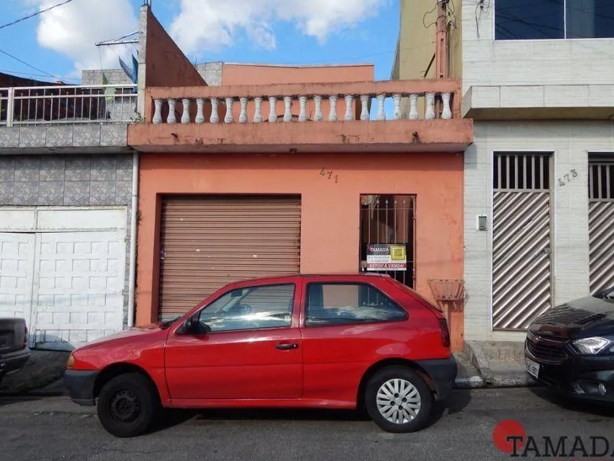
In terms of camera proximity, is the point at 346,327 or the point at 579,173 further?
the point at 579,173

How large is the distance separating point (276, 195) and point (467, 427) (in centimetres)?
517

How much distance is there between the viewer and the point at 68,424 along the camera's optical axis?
211 inches

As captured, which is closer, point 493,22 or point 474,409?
point 474,409

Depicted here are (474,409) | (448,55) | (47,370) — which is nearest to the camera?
(474,409)

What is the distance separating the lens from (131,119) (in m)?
8.93

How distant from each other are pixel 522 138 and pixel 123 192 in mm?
6979

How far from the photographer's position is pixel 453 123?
8.08 meters

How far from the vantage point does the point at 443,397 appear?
477 centimetres

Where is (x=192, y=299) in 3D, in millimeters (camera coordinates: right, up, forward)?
(-2060, -1252, 8895)

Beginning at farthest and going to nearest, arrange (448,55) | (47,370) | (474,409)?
(448,55) → (47,370) → (474,409)

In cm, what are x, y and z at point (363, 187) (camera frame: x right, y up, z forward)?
(97, 75, 856)

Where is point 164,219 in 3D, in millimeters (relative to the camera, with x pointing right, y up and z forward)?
(-2627, 196, 9095)

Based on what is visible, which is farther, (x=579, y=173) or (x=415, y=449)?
(x=579, y=173)

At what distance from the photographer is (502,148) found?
8230 mm

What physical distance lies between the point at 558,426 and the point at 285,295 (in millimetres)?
3013

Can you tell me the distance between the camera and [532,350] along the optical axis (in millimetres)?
5619

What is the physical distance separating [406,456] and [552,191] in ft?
18.6

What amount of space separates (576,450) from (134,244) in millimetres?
7206

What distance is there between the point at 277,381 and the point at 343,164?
15.6ft

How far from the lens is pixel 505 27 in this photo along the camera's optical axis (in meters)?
8.40

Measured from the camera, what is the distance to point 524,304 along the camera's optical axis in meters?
8.05

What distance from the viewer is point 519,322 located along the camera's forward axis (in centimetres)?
805
